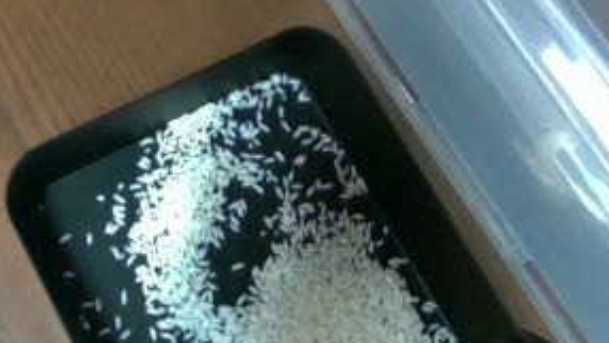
I'd like to know the distance between the point at (243, 209) and the point at (233, 177). Report lengths in millimeters. A rough figure will do.
18 millimetres

From where this photo was taken, how far away is the point at (233, 177)?
[A] 531 millimetres
[B] 367 millimetres
[C] 769 millimetres
[D] 1113 millimetres
B

Estimate how far from the lens the point at (243, 209) is.
[A] 1178 millimetres
[B] 365 millimetres
[C] 655 millimetres
[D] 203 millimetres
B

Using depth, how far is the point at (439, 197) from the point at (490, 133)?
[A] 46 millimetres
[B] 33 millimetres
A

